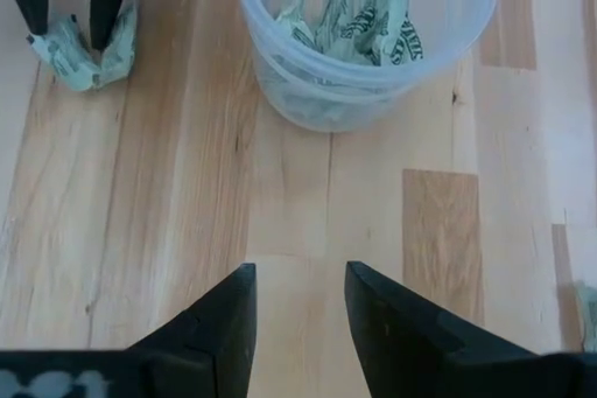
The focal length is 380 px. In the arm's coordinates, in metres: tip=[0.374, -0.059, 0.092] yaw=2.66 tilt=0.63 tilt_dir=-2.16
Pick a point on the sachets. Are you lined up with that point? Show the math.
Sachets: pixel (82, 58)
Where the gripper would land if it went straight down: (276, 299)
Offset right in the image: about -0.109 m
Offset up in the image: about 0.127 m
Image right, in the arm's axes = (cos(yaw), sin(yaw)) = (cos(2.66), sin(2.66)) = (-0.886, 0.463)
Image up, in the arm's axes = (-sin(yaw), cos(yaw)) = (-0.463, -0.886)
Move = offset right * image right + offset up * image up = -0.109 * (-0.886, 0.463) + 0.127 * (-0.463, -0.886) = (0.038, -0.163) m
Target = tip + move = (0.374, -0.059) + (0.038, -0.163) = (0.412, -0.222) m
Distance to move = sqrt(0.038^2 + (-0.163)^2) = 0.167 m
Lined up (within 0.02 m)? 0.167 >= 0.02, so no
